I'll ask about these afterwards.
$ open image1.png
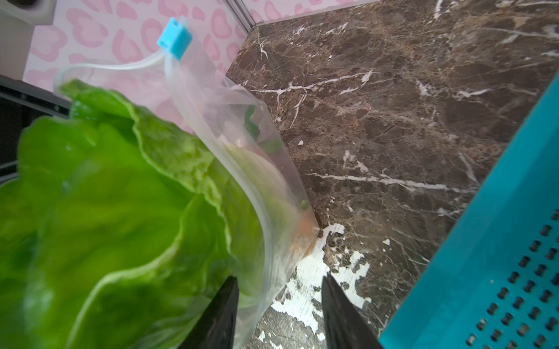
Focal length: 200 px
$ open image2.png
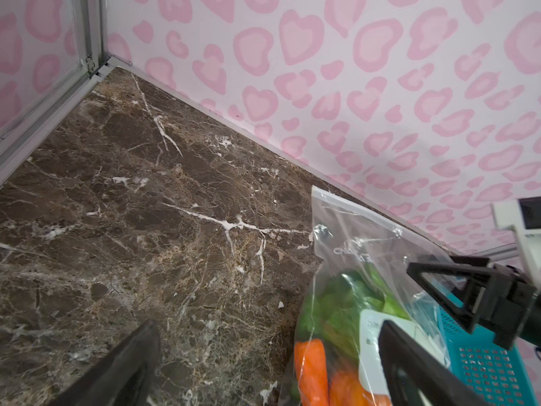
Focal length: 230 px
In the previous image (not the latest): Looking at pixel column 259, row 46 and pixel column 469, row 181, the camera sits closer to pixel column 469, row 181.
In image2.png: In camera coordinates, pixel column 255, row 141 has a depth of 49 cm.
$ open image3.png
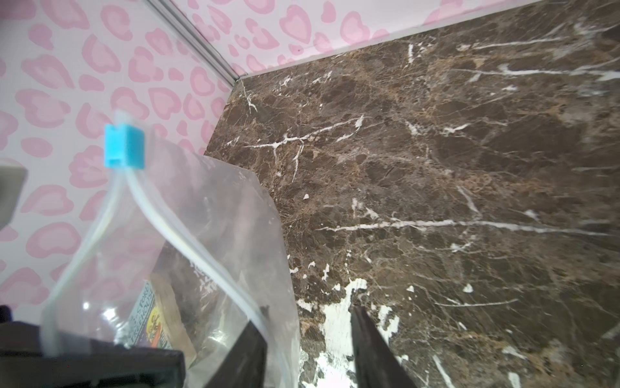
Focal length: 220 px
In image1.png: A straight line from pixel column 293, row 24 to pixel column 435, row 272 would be 55 cm long.
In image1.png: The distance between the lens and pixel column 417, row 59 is 28 cm.
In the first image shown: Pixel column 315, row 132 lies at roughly 33 cm from the camera.
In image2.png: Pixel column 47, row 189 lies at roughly 26 cm from the camera.
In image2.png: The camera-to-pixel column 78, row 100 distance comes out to 33 cm.
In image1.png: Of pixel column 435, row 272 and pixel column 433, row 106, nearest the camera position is pixel column 435, row 272.
